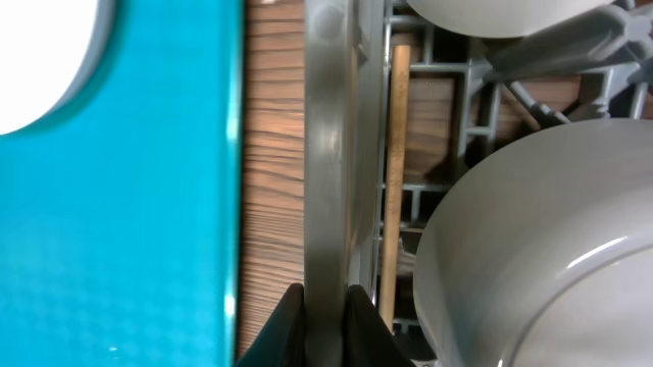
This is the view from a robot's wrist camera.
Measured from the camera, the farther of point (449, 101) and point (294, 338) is point (449, 101).
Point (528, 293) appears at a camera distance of 84 millimeters.
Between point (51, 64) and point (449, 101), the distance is 217 millimeters.
